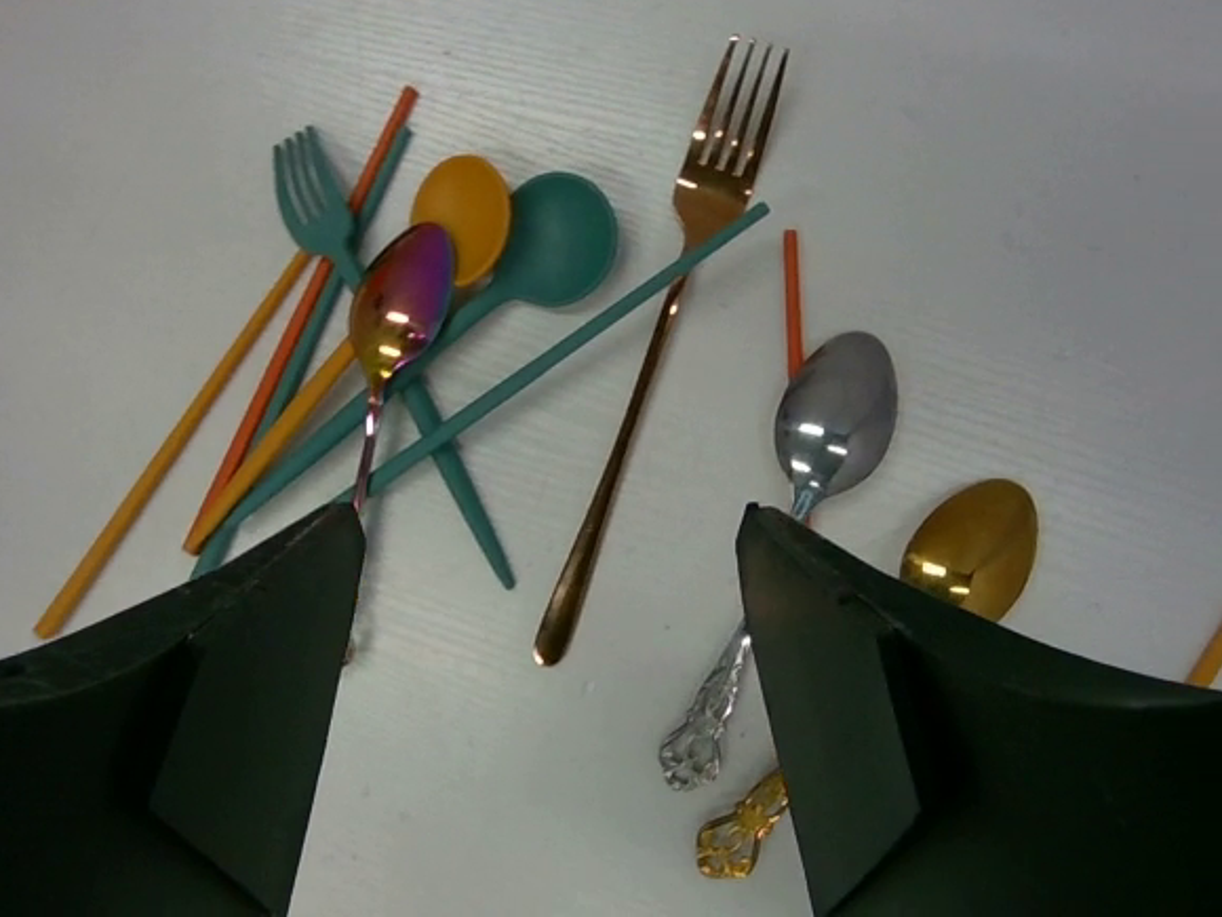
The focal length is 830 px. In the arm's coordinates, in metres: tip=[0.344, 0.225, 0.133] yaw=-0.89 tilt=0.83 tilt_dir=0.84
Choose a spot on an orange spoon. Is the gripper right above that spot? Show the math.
Orange spoon: pixel (462, 211)
Where the gripper would land: (621, 454)
Gap right in the picture ≈ -0.050 m
Gap up in the picture ≈ 0.081 m
Picture right, in the arm's axes = (cos(yaw), sin(yaw)) = (cos(-0.89), sin(-0.89)) = (0.629, -0.777)
Picture up, in the arm's axes = (-sin(yaw), cos(yaw)) = (0.777, 0.629)
Move = gap right * picture right + gap up * picture up = -0.050 * (0.629, -0.777) + 0.081 * (0.777, 0.629) = (0.031, 0.090) m
New position = tip + move = (0.344, 0.225) + (0.031, 0.090) = (0.375, 0.315) m
Distance to move = sqrt(0.031^2 + 0.090^2) = 0.095 m
Lined up (within 0.02 m)? 0.095 >= 0.02, so no
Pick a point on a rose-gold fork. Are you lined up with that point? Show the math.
Rose-gold fork: pixel (639, 403)
Where the gripper would land: (621, 454)
Gap right in the picture ≈ 0.006 m
Gap up in the picture ≈ 0.017 m
Picture right, in the arm's axes = (cos(yaw), sin(yaw)) = (cos(-0.89), sin(-0.89)) = (0.629, -0.777)
Picture up, in the arm's axes = (-sin(yaw), cos(yaw)) = (0.777, 0.629)
Move = gap right * picture right + gap up * picture up = 0.006 * (0.629, -0.777) + 0.017 * (0.777, 0.629) = (0.017, 0.006) m
New position = tip + move = (0.344, 0.225) + (0.017, 0.006) = (0.361, 0.231) m
Distance to move = sqrt(0.017^2 + 0.006^2) = 0.018 m
Lined up (within 0.02 m)? 0.018 < 0.02, so yes
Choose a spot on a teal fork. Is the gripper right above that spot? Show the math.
Teal fork: pixel (312, 192)
Where the gripper would land: (621, 454)
Gap right in the picture ≈ -0.104 m
Gap up in the picture ≈ 0.091 m
Picture right, in the arm's axes = (cos(yaw), sin(yaw)) = (cos(-0.89), sin(-0.89)) = (0.629, -0.777)
Picture up, in the arm's axes = (-sin(yaw), cos(yaw)) = (0.777, 0.629)
Move = gap right * picture right + gap up * picture up = -0.104 * (0.629, -0.777) + 0.091 * (0.777, 0.629) = (0.005, 0.138) m
New position = tip + move = (0.344, 0.225) + (0.005, 0.138) = (0.349, 0.363) m
Distance to move = sqrt(0.005^2 + 0.138^2) = 0.138 m
Lined up (within 0.02 m)? 0.138 >= 0.02, so no
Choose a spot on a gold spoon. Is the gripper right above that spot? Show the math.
Gold spoon: pixel (970, 544)
Where the gripper would land: (621, 454)
Gap right in the picture ≈ 0.106 m
Gap up in the picture ≈ -0.025 m
Picture right, in the arm's axes = (cos(yaw), sin(yaw)) = (cos(-0.89), sin(-0.89)) = (0.629, -0.777)
Picture up, in the arm's axes = (-sin(yaw), cos(yaw)) = (0.777, 0.629)
Move = gap right * picture right + gap up * picture up = 0.106 * (0.629, -0.777) + (-0.025) * (0.777, 0.629) = (0.047, -0.098) m
New position = tip + move = (0.344, 0.225) + (0.047, -0.098) = (0.391, 0.127) m
Distance to move = sqrt(0.047^2 + (-0.098)^2) = 0.109 m
Lined up (within 0.02 m)? 0.109 >= 0.02, so no
